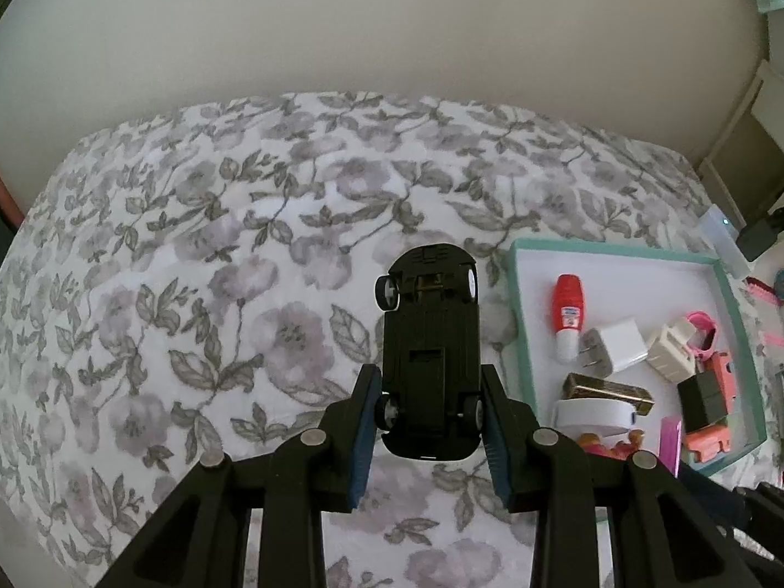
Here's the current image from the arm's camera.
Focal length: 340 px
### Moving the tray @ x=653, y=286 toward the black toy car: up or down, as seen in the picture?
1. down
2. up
1

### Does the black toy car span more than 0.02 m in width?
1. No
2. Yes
2

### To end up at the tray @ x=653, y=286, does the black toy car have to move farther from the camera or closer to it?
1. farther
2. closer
1

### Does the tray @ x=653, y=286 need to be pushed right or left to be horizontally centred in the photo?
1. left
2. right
1

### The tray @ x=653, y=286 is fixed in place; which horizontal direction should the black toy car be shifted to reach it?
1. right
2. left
1

